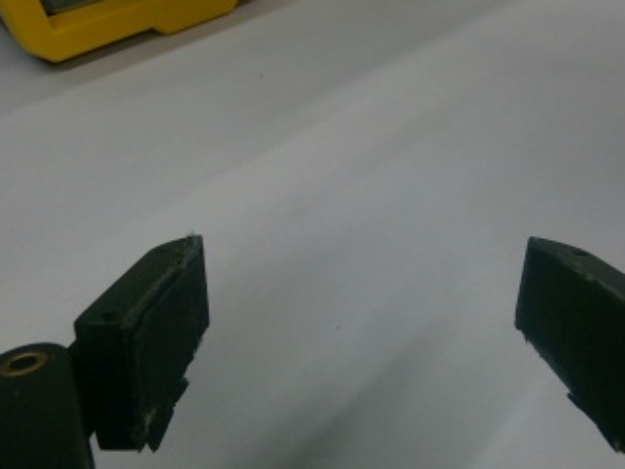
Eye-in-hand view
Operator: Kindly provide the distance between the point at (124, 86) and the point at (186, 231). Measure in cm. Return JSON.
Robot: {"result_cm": 11.2}
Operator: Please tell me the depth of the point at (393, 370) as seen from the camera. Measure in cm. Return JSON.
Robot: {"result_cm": 15.5}
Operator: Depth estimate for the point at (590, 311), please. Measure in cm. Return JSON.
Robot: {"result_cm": 7.4}
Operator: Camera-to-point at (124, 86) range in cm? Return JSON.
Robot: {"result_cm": 24.3}
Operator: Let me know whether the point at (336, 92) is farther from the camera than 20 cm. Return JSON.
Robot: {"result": true}
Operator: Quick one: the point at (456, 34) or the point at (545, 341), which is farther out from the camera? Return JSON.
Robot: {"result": "point at (456, 34)"}
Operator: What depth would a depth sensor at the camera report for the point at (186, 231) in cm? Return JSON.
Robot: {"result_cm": 18.8}
